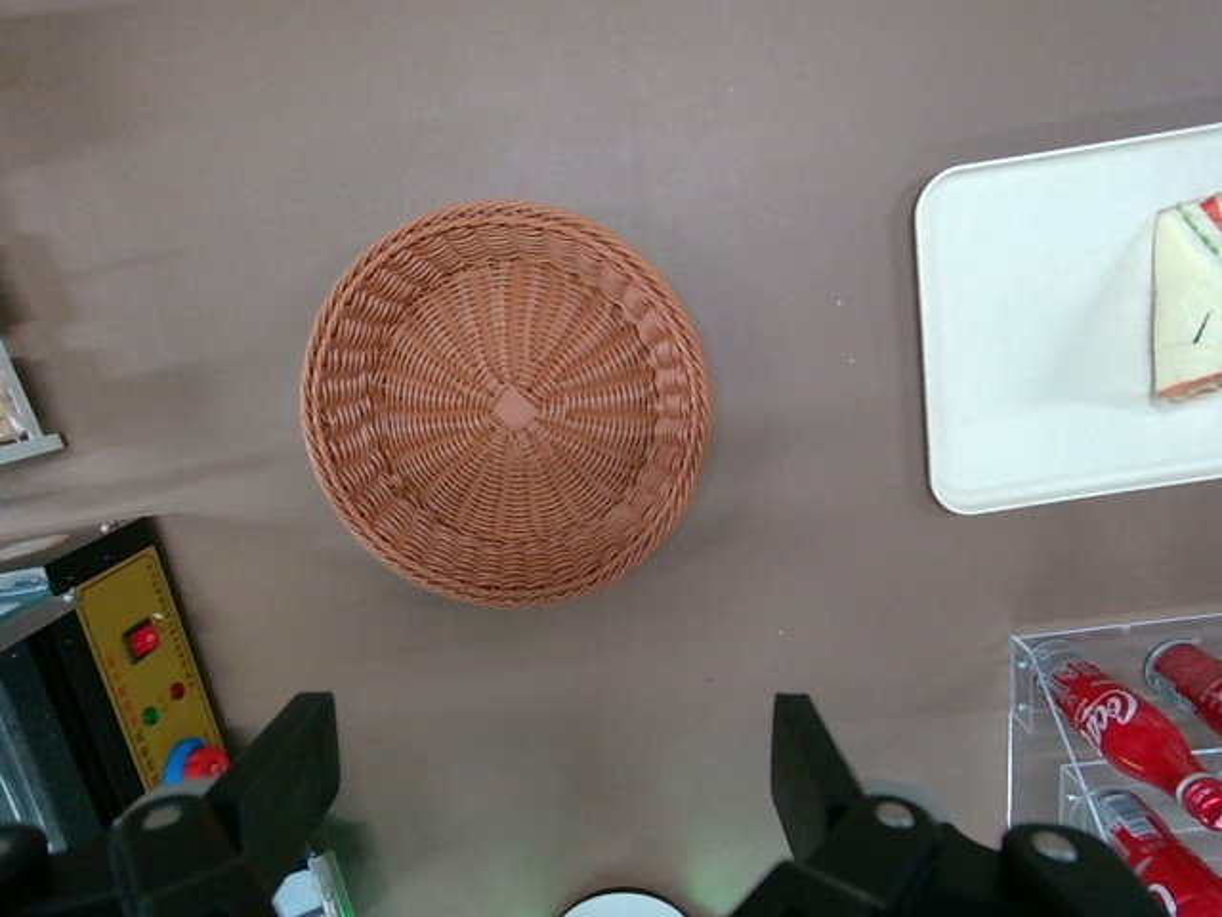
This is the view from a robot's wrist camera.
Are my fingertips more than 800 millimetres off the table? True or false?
False.
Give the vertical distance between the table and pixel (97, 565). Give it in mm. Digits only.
76
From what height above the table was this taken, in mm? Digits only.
578
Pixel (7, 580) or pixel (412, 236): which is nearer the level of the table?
pixel (412, 236)
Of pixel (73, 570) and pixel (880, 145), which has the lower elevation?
pixel (880, 145)
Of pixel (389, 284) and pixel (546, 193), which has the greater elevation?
pixel (389, 284)
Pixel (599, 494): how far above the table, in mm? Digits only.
16
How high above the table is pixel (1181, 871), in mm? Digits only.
157
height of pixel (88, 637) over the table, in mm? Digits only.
108
